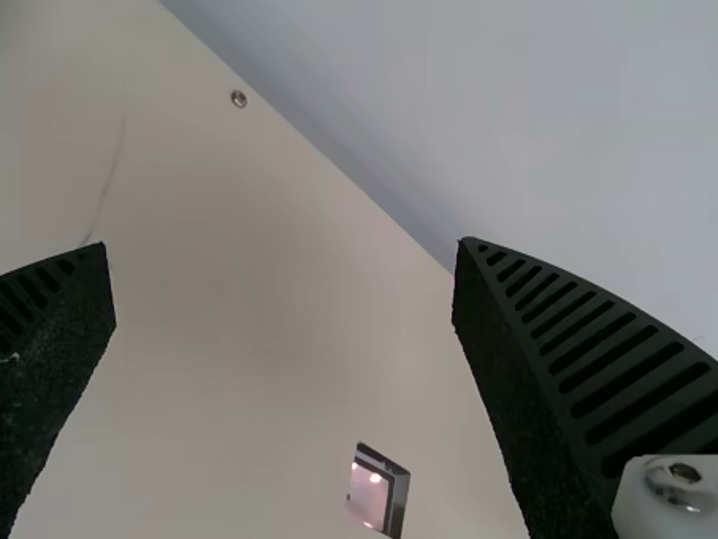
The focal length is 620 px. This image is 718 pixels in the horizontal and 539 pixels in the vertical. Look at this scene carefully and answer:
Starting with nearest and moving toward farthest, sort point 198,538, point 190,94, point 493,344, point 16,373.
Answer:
point 16,373 → point 493,344 → point 198,538 → point 190,94

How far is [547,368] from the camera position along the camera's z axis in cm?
9.4

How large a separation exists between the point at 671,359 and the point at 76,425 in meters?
0.288

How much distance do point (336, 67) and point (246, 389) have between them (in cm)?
25.5

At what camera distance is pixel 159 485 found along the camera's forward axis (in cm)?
32.6

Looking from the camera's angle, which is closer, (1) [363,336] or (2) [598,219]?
(1) [363,336]

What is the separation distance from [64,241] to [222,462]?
0.505 ft

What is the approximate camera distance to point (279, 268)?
0.432 m

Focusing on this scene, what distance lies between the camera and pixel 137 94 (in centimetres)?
37.8

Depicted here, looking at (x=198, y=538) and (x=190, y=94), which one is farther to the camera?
(x=190, y=94)

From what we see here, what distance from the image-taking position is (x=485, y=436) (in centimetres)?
56.6

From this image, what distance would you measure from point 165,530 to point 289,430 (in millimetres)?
103

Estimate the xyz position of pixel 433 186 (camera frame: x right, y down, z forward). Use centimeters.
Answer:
(6.7, -7.6, 56.4)

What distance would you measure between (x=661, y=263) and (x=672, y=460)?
0.578m

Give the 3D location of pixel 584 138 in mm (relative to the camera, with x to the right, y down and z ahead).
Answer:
(181, -106, 506)

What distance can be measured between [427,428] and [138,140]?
1.030ft

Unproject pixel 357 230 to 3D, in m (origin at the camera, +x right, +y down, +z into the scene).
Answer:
(-0.002, -0.032, 0.508)

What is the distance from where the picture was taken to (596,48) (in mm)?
444

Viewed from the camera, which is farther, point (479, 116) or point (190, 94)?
point (479, 116)

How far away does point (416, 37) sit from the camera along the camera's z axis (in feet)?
1.477

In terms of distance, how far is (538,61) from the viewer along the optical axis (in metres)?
0.457

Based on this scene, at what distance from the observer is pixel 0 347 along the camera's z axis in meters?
0.094

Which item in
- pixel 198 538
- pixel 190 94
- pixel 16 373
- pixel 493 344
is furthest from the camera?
pixel 190 94
